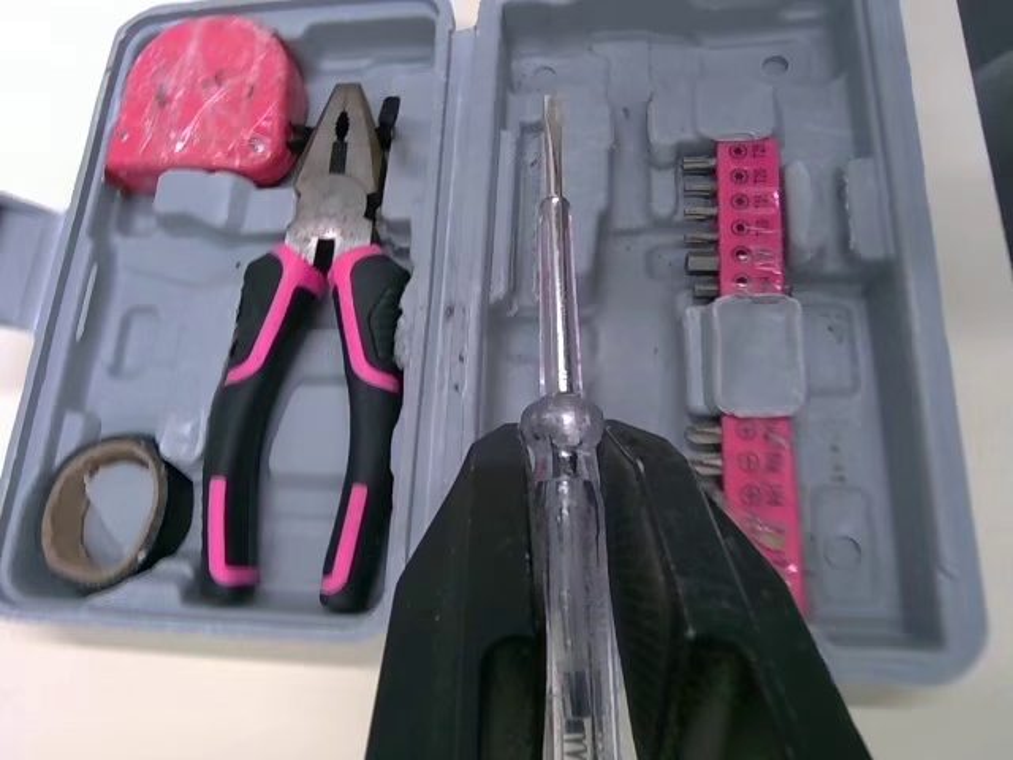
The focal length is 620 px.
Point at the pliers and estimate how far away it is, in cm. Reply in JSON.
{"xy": [339, 173], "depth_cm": 18.3}
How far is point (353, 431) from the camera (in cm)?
16.1
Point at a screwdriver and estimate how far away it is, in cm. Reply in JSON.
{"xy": [561, 426], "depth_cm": 9.1}
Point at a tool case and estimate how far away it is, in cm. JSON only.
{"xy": [124, 285], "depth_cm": 19.6}
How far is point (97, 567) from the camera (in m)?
0.165
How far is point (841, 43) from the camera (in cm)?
17.8
